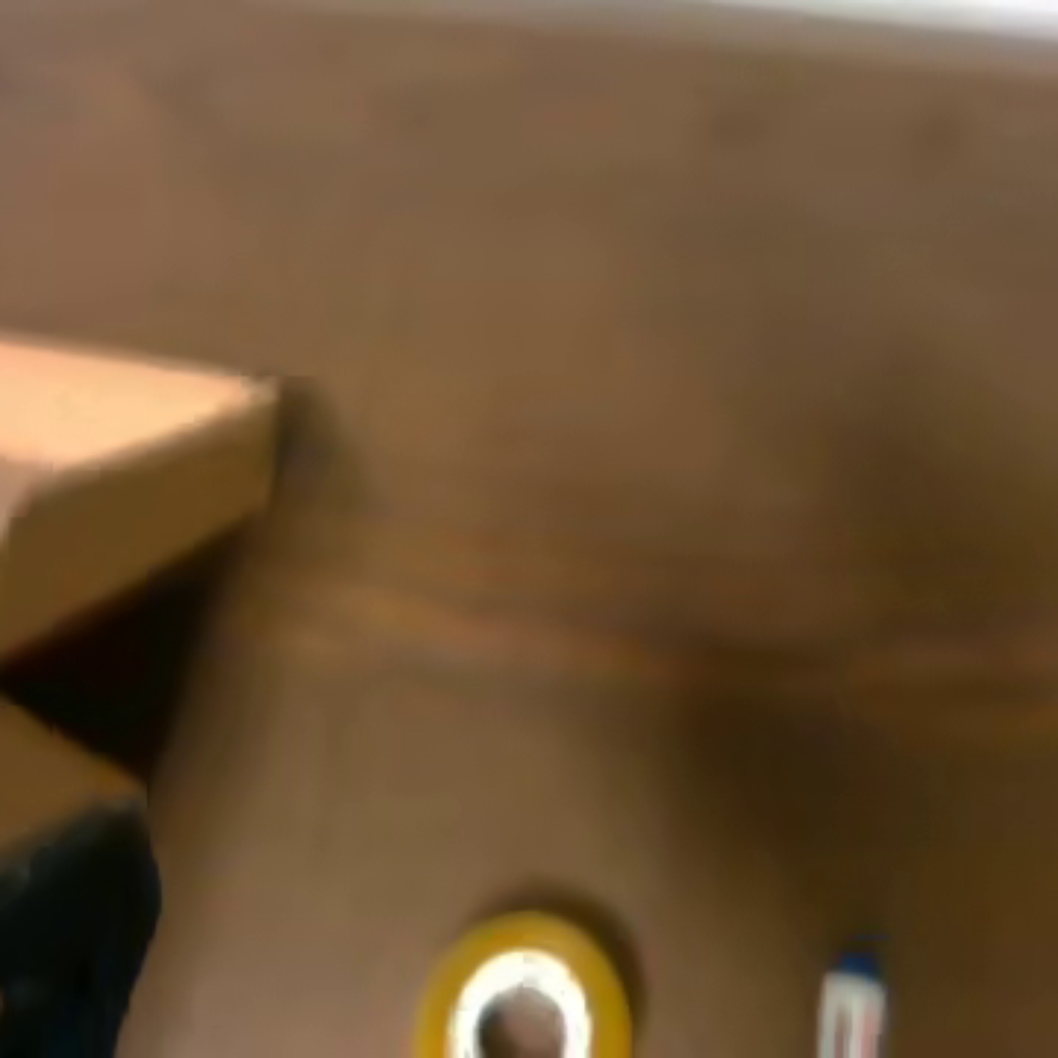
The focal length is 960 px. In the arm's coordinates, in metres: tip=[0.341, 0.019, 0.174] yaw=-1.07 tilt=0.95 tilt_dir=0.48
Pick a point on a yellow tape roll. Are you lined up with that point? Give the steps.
Yellow tape roll: at (521, 950)
Spot straight below the gripper: (591, 992)
Gap right in the image ≈ -0.019 m
Gap up in the image ≈ 0.009 m
Image right, in the arm's axes = (cos(yaw), sin(yaw)) = (cos(-1.07), sin(-1.07)) = (0.480, -0.877)
Image up, in the arm's axes = (-sin(yaw), cos(yaw)) = (0.877, 0.480)
Move = gap right × image right + gap up × image up = -0.019 × (0.480, -0.877) + 0.009 × (0.877, 0.480) = (-0.001, 0.021) m
Goal = tip + move = (0.341, 0.019) + (-0.001, 0.021) = (0.340, 0.040) m
Distance to move = √((-0.001)² + 0.021²) = 0.021 m
Lined up (within 0.02 m)? 0.021 ≥ 0.02, so no
